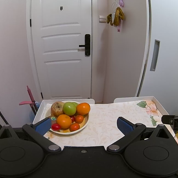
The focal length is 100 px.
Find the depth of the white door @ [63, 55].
Approximately 119.9 centimetres.
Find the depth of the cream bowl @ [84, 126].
Approximately 36.0 centimetres.
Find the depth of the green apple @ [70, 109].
Approximately 38.2 centimetres.
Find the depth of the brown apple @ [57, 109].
Approximately 39.9 centimetres.
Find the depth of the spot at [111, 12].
Approximately 81.7 centimetres.
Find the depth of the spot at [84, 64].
Approximately 128.4 centimetres.
